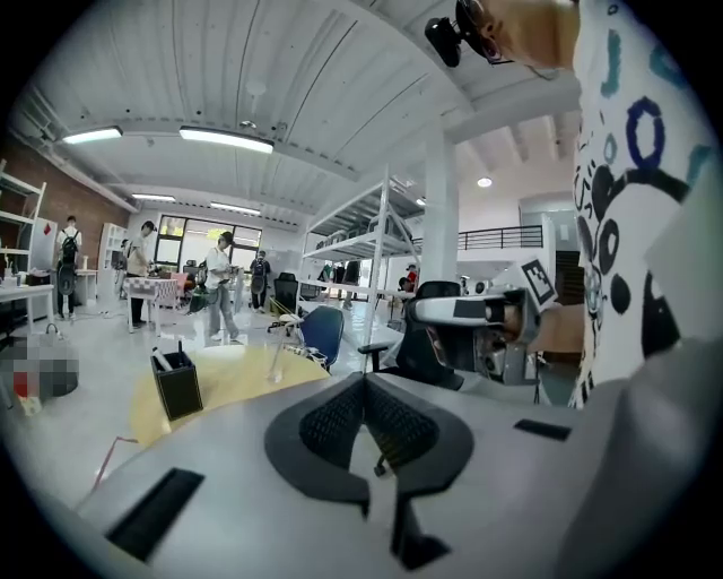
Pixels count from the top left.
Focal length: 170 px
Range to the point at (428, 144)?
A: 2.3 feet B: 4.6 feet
B

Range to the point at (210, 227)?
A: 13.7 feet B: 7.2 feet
A

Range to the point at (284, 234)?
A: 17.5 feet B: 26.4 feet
A

